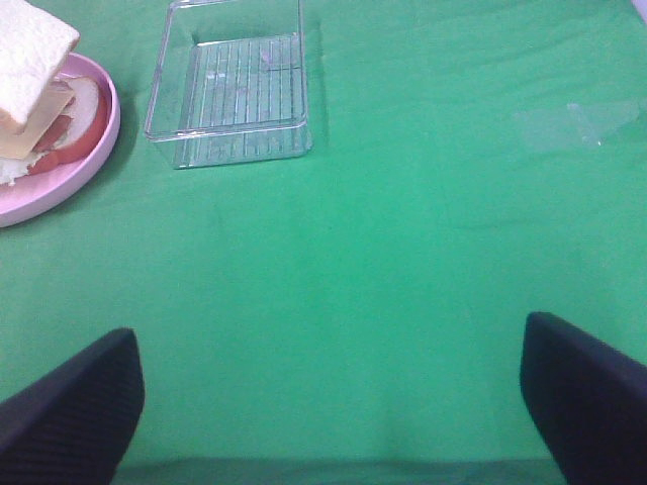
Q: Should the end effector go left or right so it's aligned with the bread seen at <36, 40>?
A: left
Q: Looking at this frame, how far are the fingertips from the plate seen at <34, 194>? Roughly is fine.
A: 0.40 meters
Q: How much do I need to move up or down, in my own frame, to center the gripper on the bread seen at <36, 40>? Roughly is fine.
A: up by 0.06 meters
